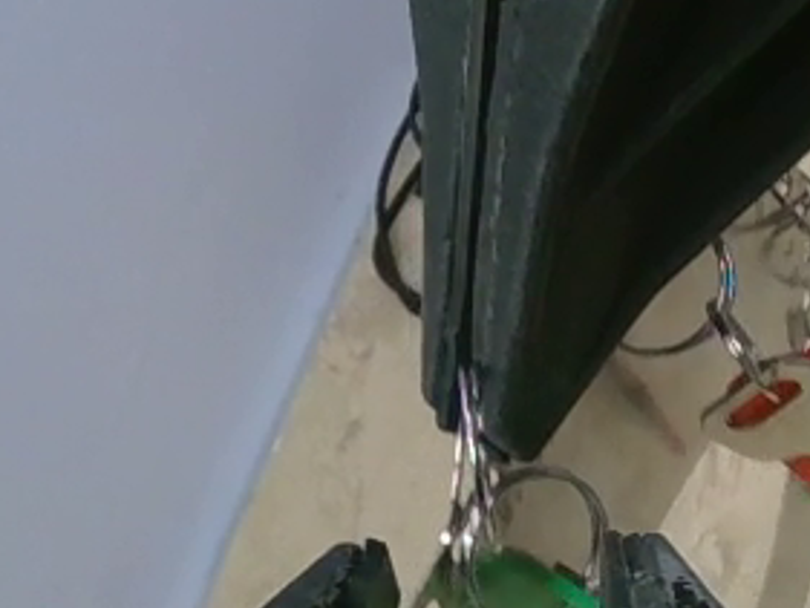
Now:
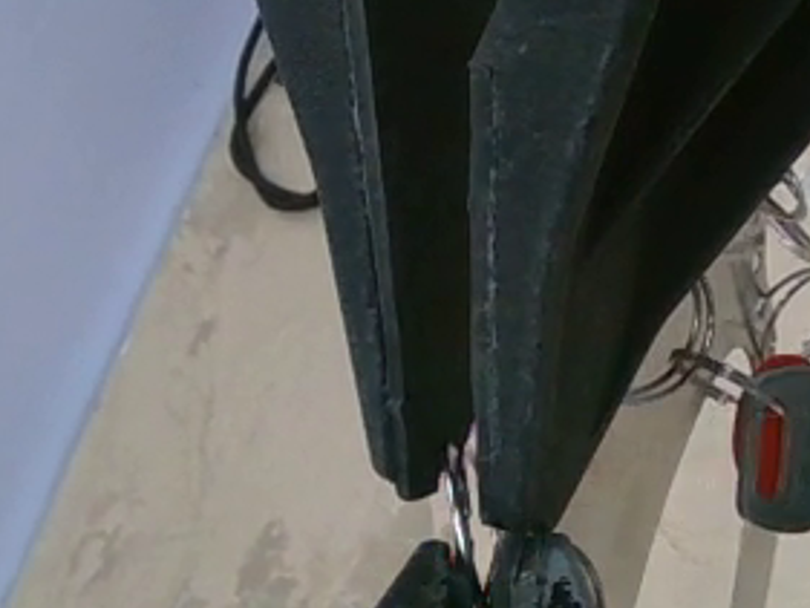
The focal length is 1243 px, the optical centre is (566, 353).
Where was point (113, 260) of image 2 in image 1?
[264, 362]
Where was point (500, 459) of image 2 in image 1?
moved
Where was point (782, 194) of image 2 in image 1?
out of view
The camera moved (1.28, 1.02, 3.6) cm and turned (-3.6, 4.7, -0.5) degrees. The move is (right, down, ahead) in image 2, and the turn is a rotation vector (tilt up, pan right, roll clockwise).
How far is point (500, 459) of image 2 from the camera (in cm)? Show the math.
Match in image 1: it moved, so can't triangulate
Depth ≈ 12.7 cm
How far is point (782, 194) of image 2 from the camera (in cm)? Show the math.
Match in image 1: out of view, so can't triangulate
Depth ≈ 49.2 cm
